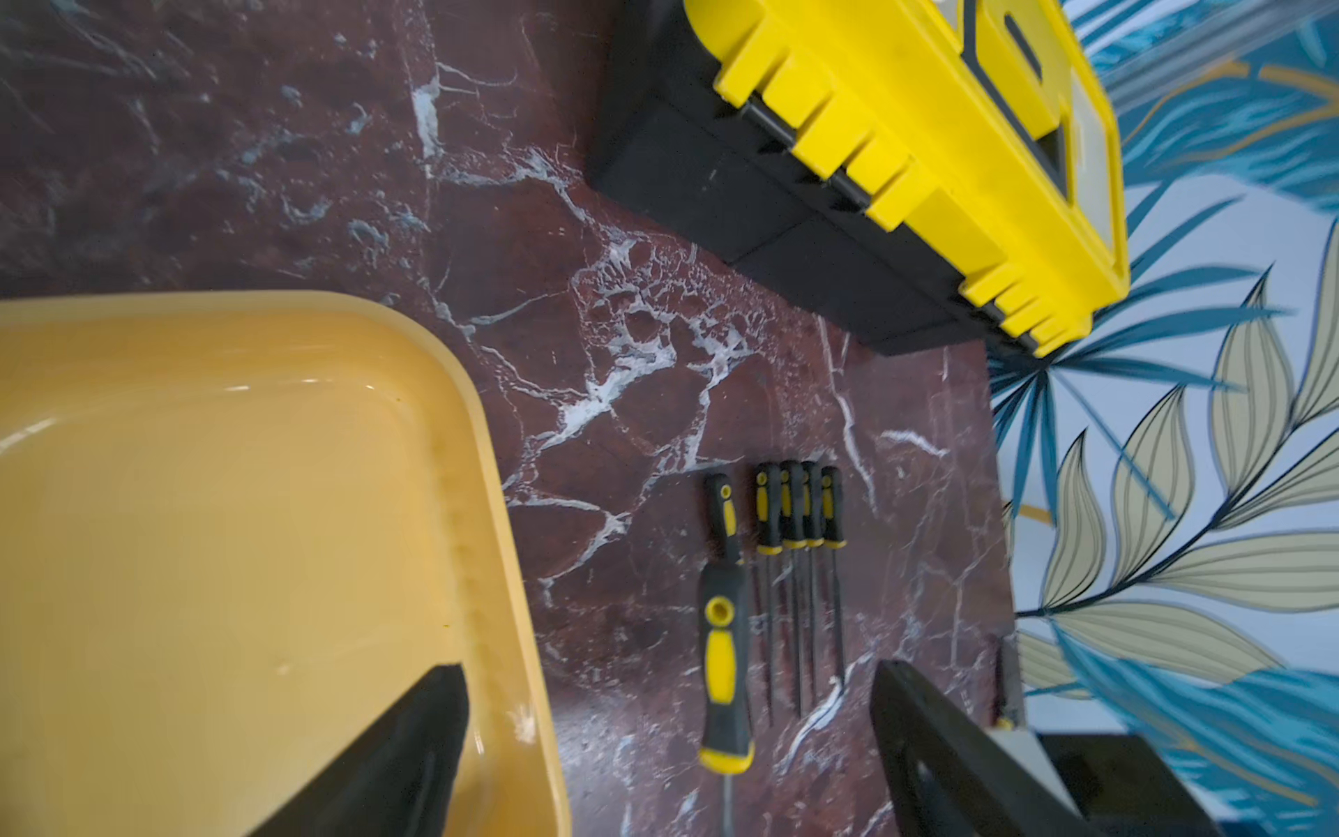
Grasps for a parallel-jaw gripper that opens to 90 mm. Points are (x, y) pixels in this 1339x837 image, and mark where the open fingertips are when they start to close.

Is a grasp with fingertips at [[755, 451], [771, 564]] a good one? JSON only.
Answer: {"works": true}

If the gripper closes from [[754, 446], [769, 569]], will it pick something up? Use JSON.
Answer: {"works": true}

